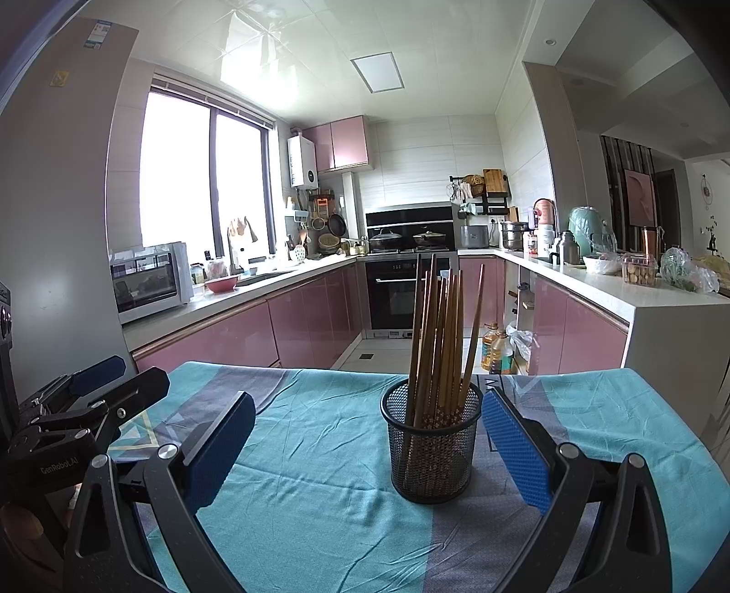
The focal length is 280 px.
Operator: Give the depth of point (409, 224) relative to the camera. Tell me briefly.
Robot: Roughly 2.47 m.
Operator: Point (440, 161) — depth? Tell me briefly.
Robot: Depth: 2.40 m.
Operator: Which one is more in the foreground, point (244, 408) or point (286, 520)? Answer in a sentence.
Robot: I'd say point (244, 408).
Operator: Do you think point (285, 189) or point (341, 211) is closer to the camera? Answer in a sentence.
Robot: Point (285, 189) is nearer.
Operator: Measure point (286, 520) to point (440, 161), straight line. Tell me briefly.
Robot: Best guess: 2.90 m.
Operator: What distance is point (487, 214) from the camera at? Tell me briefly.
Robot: 2.40 m from the camera.
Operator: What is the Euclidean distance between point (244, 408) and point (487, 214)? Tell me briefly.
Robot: 2.79 m
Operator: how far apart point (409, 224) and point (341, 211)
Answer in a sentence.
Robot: The distance is about 0.75 m.
